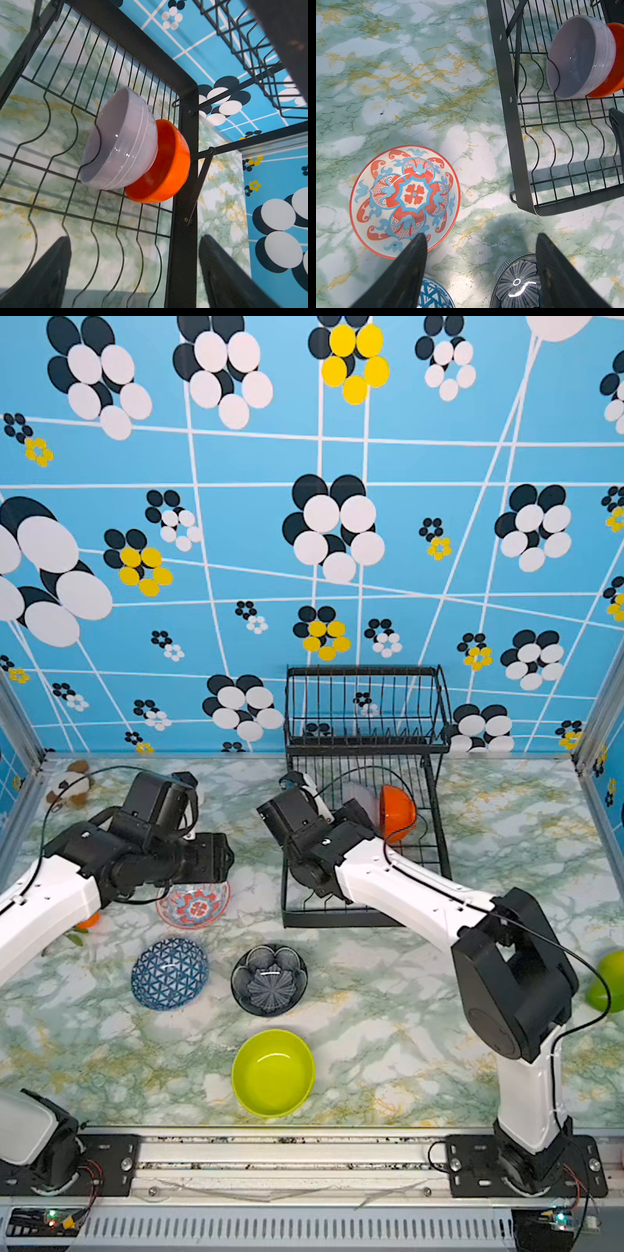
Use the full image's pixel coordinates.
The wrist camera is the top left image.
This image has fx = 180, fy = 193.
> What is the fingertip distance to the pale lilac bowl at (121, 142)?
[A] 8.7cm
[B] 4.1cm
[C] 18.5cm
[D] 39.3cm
A
